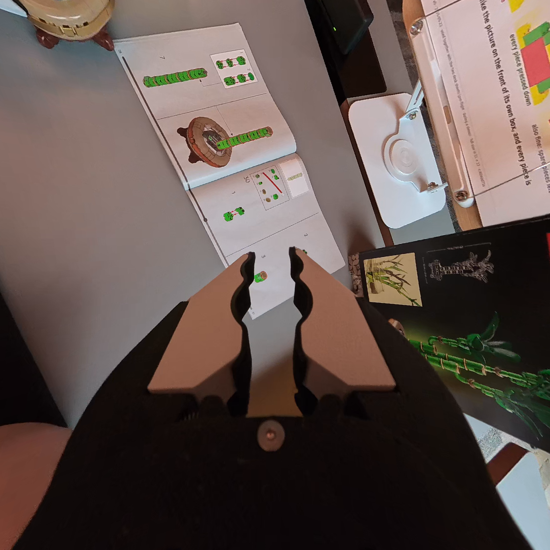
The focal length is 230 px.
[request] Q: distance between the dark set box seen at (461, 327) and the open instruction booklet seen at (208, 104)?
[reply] roughly 409 mm
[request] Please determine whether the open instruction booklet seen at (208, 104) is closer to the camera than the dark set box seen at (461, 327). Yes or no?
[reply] No.
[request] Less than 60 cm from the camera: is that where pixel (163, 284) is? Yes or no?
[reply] Yes.
